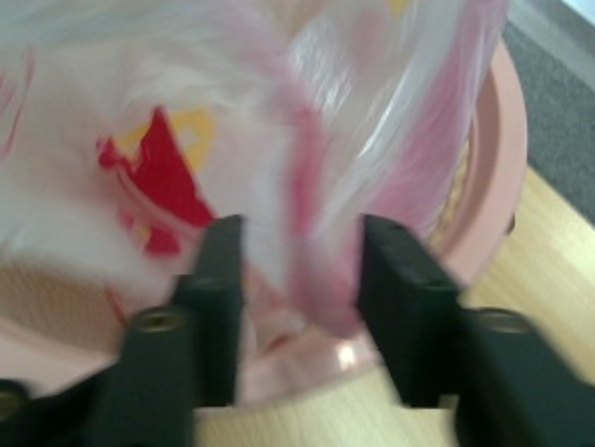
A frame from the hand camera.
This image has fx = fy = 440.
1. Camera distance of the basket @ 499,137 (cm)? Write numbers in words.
eighteen centimetres
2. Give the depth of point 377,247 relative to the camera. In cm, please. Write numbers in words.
nine centimetres
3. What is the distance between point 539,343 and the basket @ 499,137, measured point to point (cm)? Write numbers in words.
thirteen centimetres
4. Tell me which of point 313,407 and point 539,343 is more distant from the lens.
point 313,407
